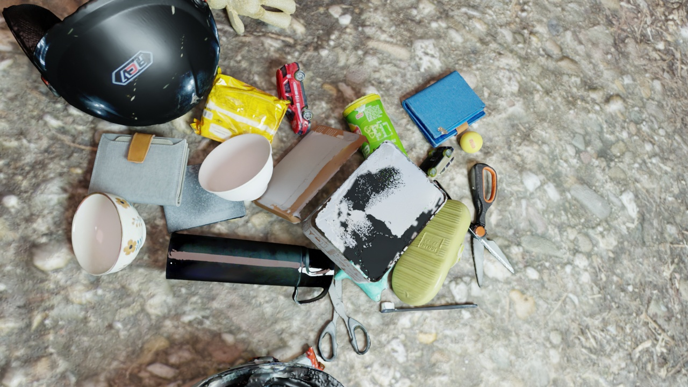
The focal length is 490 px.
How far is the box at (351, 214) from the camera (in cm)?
73.6
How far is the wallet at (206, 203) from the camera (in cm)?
76.6
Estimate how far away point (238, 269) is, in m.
0.71
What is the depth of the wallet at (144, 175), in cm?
72.6
